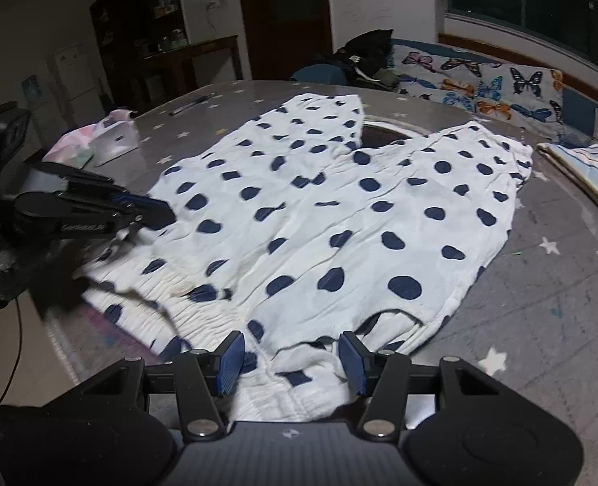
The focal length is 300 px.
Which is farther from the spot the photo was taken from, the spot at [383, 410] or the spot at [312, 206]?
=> The spot at [312, 206].
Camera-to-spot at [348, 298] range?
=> 7.1 in.
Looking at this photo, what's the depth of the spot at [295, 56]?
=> 90.7 in.
